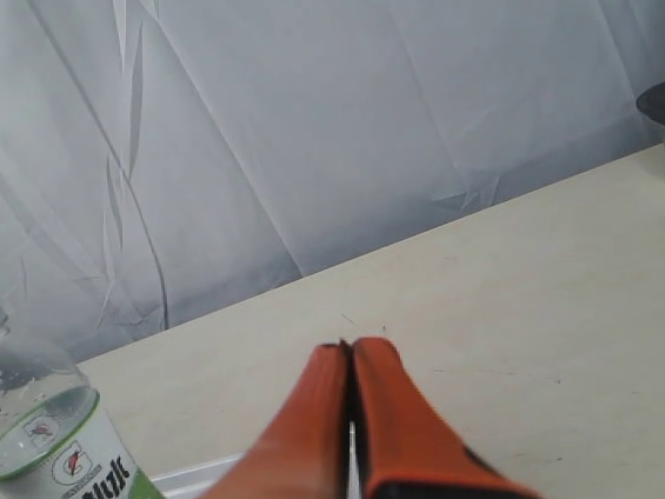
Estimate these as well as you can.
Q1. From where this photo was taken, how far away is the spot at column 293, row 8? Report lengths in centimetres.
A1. 67.8 centimetres

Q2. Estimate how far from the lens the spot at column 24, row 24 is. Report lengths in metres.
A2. 0.711 metres

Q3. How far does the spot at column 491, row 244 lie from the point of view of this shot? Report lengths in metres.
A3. 0.618 metres

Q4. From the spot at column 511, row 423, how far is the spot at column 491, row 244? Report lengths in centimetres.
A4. 25.9 centimetres

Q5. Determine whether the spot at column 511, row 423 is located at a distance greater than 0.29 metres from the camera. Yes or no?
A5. yes

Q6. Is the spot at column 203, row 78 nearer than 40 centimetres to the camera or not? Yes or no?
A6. no

